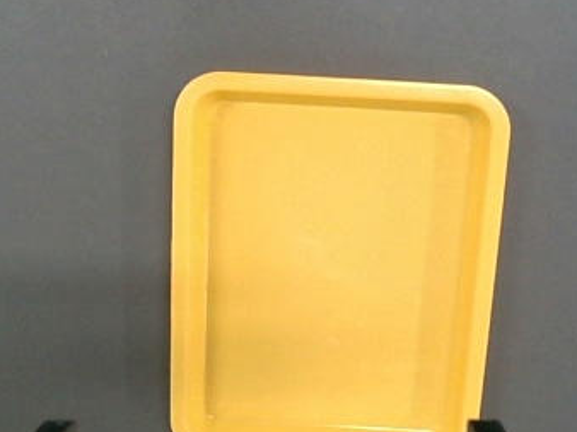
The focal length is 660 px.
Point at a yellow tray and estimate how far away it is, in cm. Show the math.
Position in the image: (333, 277)
Edges: (171, 263), (493, 282)
Size in pixels = sqrt((493 - 171)**2 + (282 - 263)**2) = 323 px
True size ~ 26.6 cm
Distance from the camera = focal length * true size / size in pixels = 660 * 26.6 / 323 = 54.4 cm
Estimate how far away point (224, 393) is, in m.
0.596
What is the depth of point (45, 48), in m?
0.545
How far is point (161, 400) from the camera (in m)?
0.601
